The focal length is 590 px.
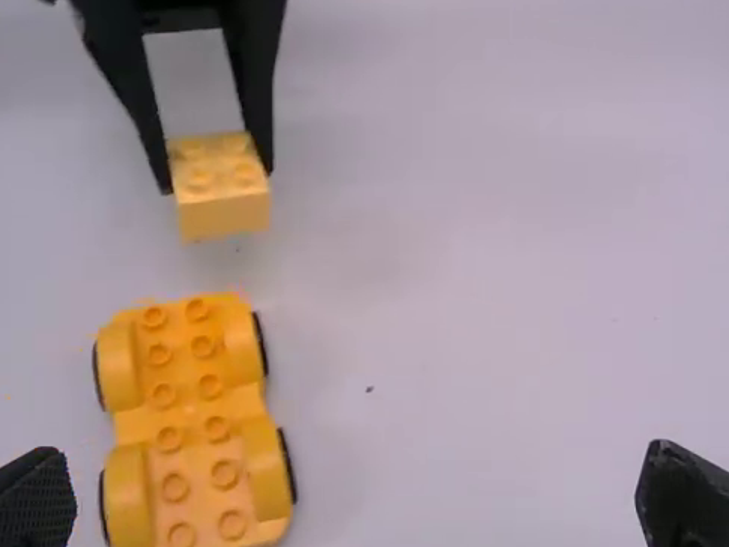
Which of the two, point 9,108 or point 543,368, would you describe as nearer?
point 543,368

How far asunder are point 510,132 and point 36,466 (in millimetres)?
304

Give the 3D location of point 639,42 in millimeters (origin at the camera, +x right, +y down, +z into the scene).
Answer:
(191, -160, 407)

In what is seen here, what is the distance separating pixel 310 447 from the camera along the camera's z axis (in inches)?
8.77

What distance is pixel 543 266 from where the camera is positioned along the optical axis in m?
0.285

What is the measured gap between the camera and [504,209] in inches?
11.93

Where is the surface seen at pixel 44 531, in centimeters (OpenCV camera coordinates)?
(-4.8, 3.9, 8.7)

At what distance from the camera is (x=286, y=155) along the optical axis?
0.307 metres

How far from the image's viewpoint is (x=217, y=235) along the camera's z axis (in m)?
0.203

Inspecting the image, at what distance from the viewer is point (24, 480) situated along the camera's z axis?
3.22 inches

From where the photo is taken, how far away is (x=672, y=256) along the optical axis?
29.8 cm

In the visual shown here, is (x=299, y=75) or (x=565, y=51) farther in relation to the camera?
(x=565, y=51)

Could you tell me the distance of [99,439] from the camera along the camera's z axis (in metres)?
0.215

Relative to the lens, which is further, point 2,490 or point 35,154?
point 35,154

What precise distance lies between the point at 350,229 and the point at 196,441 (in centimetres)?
12.7

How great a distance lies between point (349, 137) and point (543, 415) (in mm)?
173

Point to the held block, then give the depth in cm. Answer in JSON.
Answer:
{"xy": [221, 203], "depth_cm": 19.5}

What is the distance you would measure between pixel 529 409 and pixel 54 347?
19.3 cm
